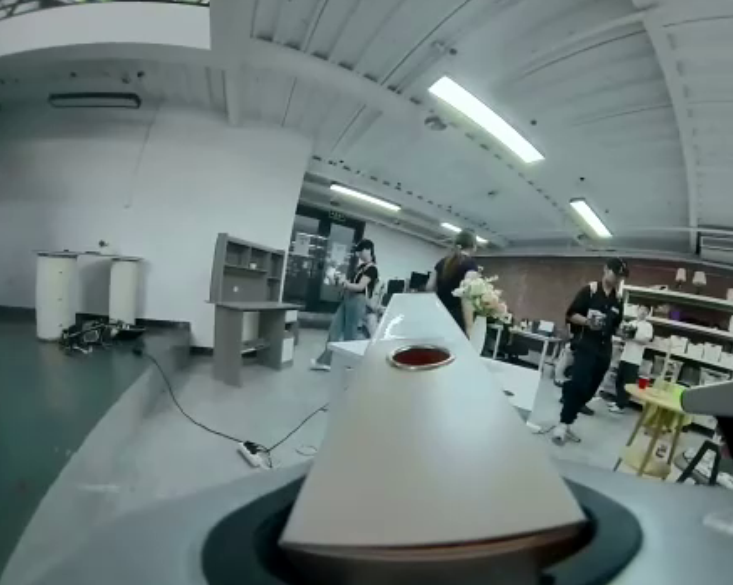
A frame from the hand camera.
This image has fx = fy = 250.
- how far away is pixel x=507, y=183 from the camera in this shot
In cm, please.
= 287.0
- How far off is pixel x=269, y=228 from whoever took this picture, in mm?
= 3150
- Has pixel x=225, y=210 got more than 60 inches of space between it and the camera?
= Yes
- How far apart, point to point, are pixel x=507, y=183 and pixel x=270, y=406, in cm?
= 358.8
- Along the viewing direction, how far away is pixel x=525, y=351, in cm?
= 406.9
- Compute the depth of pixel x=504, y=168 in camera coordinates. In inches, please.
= 109.5
